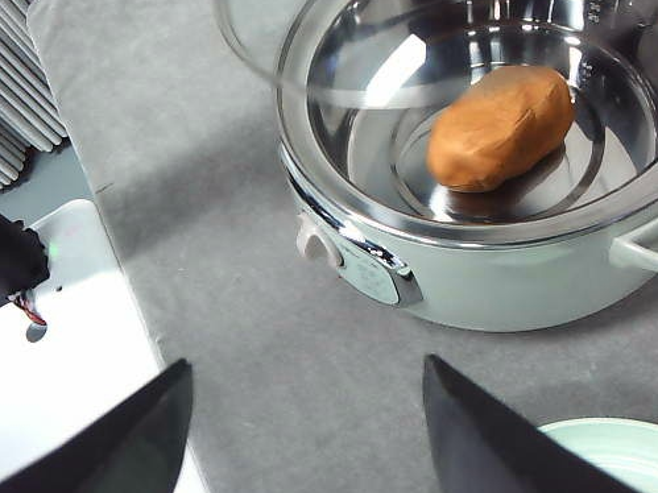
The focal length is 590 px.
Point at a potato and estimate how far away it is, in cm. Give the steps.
Location: (512, 117)
Edges: (468, 90), (531, 168)
Size in pixels = √((531 - 468)² + (168 - 90)²) = 100 px
True size ≈ 6.0 cm
Depth = focal length · true size / size in pixels = 590 · 6.0 / 100 = 35.4 cm
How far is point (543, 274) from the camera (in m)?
0.29
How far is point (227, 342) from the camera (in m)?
0.43
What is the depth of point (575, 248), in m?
0.27
